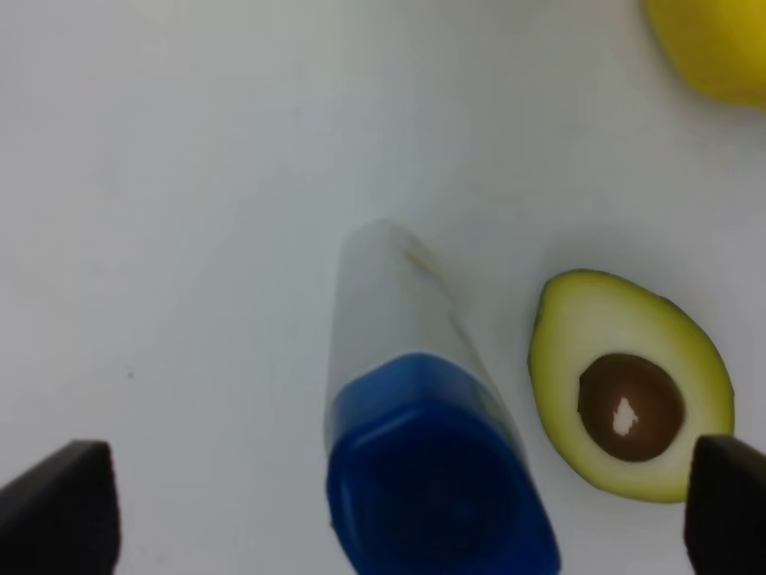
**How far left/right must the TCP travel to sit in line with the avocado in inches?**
right 3.1 inches

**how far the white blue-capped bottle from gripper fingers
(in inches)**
~0.2 inches

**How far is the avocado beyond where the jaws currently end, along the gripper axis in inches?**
~4.5 inches

